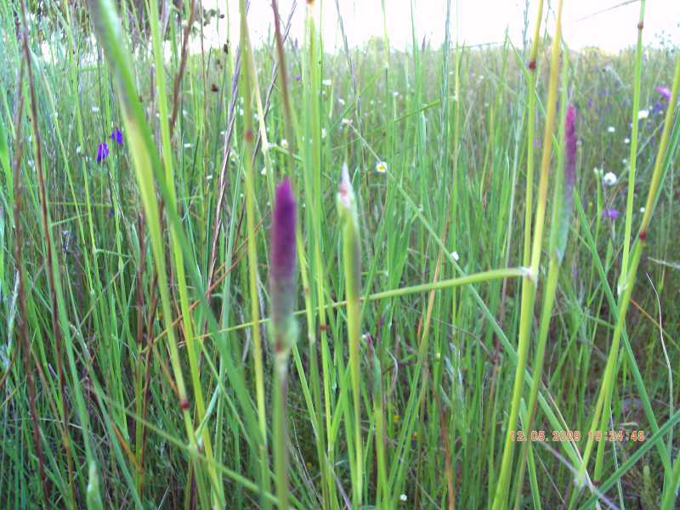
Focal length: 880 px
Query: Which of these two is further from the camera: the purple flower bud at (567, 181), the violet flower at (283, 255)?
Result: The purple flower bud is more distant.
Query: How big is the violet flower at (283, 255) along its longest side, in centimetres? No need to be exact.
Result: close to 4 cm
Query: Taking depth into account, what's the distance between the violet flower at (283, 255) and the purple flower bud at (567, 181), in centimetres? No need to be exact.
Result: It's about 11 cm.
Query: How long is the purple flower bud at (567, 181), measured along its longest visible side, in centimetres? No need to be exact.
Result: 5 cm.
